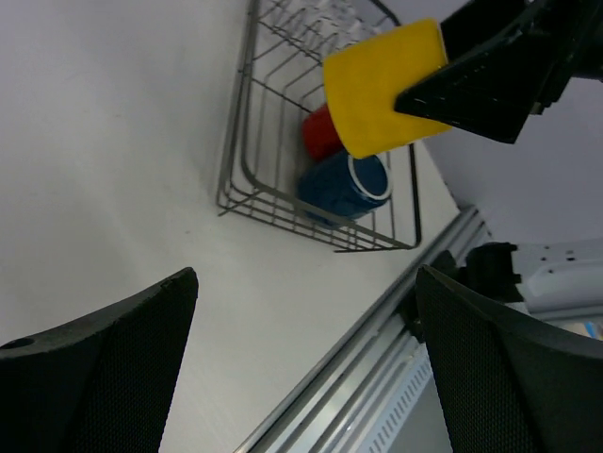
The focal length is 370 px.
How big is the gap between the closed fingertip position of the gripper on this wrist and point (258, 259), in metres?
0.28

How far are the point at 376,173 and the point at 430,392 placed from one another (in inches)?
13.54

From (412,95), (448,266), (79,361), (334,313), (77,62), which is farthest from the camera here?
(448,266)

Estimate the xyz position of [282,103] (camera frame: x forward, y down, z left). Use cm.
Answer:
(52.6, -17.8, 3.5)

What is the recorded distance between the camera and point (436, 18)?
71.9 centimetres

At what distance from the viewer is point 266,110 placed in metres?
0.50

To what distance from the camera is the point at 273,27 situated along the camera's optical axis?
1.820ft

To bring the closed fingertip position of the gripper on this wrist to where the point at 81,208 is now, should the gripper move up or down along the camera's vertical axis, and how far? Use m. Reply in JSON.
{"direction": "up", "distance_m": 0.037}

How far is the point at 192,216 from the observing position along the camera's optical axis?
15.39 inches

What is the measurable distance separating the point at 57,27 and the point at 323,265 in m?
0.39

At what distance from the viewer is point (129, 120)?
1.242 feet

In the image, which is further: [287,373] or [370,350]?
[370,350]

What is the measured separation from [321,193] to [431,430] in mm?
379

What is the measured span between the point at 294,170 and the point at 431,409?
399mm

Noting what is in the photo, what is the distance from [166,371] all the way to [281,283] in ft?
1.05

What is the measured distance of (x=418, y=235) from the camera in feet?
1.50

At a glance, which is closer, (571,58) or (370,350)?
(571,58)

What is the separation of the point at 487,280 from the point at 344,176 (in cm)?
26.7

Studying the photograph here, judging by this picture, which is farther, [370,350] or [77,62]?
[370,350]

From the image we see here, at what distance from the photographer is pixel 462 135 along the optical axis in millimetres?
776

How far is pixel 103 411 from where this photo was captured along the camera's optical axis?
0.08m

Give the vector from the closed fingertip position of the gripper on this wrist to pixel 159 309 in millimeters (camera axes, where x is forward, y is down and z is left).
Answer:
(-37, 6, 43)

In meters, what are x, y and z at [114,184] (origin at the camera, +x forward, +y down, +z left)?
(0.350, -0.042, 0.184)

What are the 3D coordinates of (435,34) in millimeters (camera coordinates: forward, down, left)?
(238, -126, -84)

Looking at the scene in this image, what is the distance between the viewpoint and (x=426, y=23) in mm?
243

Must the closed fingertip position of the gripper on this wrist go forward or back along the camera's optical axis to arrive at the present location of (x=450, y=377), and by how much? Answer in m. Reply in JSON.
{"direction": "back", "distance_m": 0.039}

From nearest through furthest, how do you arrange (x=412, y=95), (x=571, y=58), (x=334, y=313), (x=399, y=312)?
(x=571, y=58) < (x=412, y=95) < (x=334, y=313) < (x=399, y=312)
